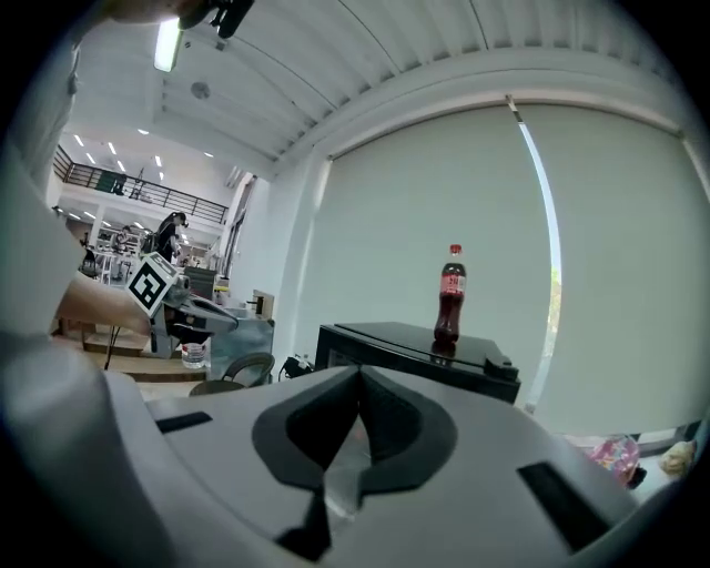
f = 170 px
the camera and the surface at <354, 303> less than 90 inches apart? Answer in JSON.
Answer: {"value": true}
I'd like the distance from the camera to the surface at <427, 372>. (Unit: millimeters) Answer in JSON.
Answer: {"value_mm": 220}
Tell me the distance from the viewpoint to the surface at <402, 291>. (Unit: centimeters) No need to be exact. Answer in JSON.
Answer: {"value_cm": 94}
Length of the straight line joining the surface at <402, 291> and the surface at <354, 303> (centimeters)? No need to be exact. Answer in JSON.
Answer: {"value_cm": 35}
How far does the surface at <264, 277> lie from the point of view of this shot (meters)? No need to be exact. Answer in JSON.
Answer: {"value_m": 1.65}
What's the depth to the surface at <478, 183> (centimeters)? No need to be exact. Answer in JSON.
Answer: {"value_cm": 73}
